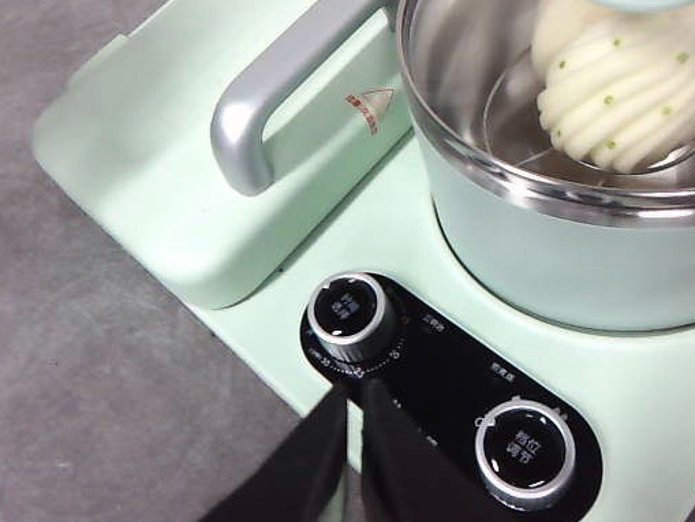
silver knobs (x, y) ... (352, 313)
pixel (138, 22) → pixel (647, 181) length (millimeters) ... 439
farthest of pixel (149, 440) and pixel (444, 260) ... pixel (149, 440)
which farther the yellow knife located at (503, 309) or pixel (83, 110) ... no yellow knife in view
